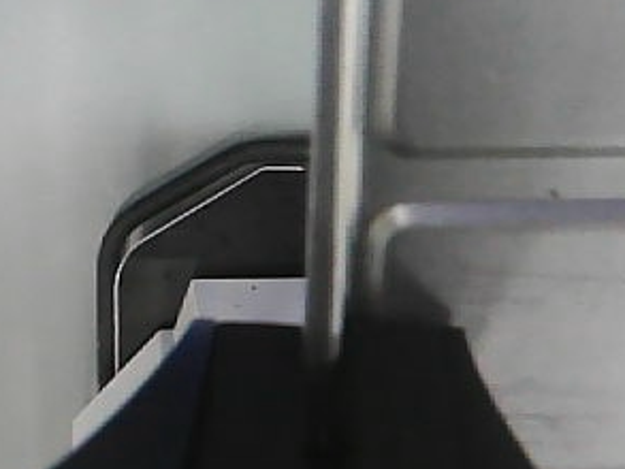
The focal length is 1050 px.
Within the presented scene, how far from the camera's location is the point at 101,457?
9.0cm

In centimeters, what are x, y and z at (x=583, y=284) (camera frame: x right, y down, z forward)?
(3.2, 0.6, 12.5)

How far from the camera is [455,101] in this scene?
0.12 meters

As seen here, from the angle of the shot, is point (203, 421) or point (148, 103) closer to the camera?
point (203, 421)

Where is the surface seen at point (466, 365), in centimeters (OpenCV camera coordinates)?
(1.6, 1.4, 11.1)

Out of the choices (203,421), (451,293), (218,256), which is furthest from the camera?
(218,256)

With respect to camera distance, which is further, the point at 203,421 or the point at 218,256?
the point at 218,256

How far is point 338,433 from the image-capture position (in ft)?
0.33

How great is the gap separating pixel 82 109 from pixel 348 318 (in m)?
0.84

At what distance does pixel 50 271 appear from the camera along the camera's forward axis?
105.0 centimetres

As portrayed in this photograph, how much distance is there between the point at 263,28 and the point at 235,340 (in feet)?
2.85

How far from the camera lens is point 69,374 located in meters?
1.10

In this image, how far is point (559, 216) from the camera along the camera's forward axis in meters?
0.12

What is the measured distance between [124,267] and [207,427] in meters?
0.78

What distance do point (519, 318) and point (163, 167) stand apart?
0.86 meters

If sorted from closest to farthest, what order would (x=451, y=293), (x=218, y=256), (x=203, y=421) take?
(x=203, y=421), (x=451, y=293), (x=218, y=256)

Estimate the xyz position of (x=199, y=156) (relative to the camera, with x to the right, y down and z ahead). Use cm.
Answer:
(-10.0, -6.9, 92.8)

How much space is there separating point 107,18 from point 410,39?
2.731 feet

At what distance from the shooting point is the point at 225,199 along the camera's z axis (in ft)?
2.85

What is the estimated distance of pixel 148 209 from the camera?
86.6cm

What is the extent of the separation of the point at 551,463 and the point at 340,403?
4.2cm

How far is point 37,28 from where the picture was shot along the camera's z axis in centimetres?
92.1
